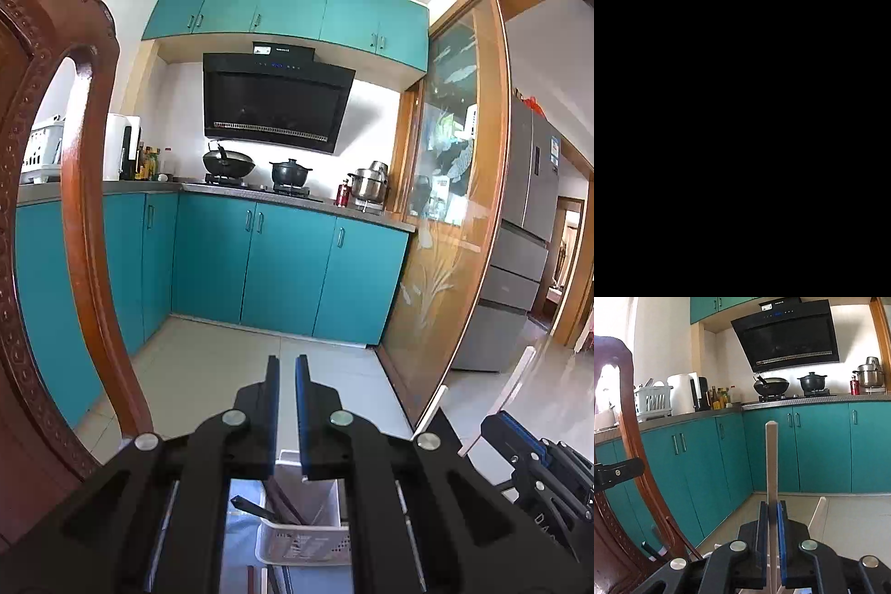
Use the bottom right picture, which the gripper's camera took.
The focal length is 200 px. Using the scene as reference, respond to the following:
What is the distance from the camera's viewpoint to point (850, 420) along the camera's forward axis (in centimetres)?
122.2

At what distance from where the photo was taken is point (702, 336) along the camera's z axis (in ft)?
5.918

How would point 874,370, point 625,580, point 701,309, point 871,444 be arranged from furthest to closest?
point 701,309 → point 874,370 → point 871,444 → point 625,580

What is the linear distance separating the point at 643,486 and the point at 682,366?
1611mm

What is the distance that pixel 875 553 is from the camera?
725 mm

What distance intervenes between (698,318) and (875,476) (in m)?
2.171

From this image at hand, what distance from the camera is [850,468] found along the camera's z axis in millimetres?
1290

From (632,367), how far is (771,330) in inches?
60.69

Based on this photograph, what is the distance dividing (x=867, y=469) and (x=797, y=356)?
46.97 inches

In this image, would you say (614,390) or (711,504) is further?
(711,504)

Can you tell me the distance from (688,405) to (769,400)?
754 mm

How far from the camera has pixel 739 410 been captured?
5.100 feet

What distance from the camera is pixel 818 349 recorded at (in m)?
1.554

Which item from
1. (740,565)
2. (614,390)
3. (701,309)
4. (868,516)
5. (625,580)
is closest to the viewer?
(740,565)

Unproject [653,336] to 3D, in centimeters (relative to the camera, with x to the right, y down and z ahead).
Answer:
(-79.8, -92.6, 137.4)

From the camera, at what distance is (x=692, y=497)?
41.58 inches

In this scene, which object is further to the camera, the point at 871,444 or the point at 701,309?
the point at 701,309

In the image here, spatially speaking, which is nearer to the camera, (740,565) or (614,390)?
(740,565)

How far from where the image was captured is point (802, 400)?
1.350 meters

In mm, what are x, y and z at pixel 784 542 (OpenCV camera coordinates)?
(19, 47, 84)

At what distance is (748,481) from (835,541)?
88.2cm

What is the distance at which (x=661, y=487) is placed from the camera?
882 mm

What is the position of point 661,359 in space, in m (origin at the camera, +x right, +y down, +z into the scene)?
(-0.713, -0.735, 1.482)
